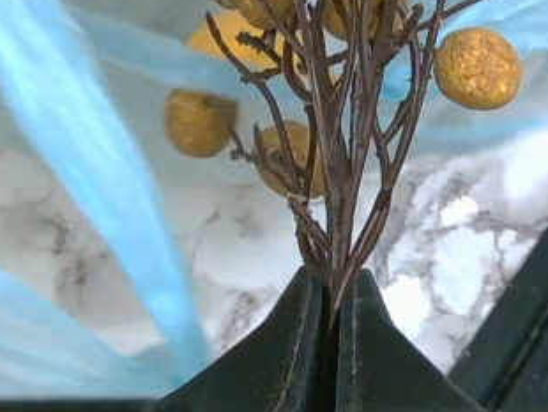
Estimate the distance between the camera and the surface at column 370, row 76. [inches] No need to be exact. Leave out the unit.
5
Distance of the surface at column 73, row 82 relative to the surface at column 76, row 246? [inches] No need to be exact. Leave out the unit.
9
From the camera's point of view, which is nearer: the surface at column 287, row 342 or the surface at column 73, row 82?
surface at column 287, row 342
